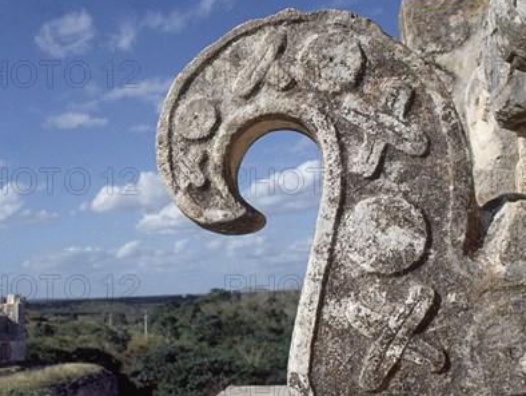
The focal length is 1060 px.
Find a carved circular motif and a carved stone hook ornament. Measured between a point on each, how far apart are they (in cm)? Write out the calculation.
Carved circular motif: pixel (385, 234), depth ~ 152.3 cm
Carved stone hook ornament: pixel (390, 234), depth ~ 151.9 cm
Difference in the image plane ~ 0.8 cm
Depth difference = 152.3 - 151.9 = 0.4 cm
Total distance = sqrt(difference in the image plane**2 + depth difference**2) = sqrt(0.8**2 + 0.4**2) = 0.9 cm
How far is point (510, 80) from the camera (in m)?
1.827
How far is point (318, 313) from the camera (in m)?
1.527
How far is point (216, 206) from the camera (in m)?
1.614
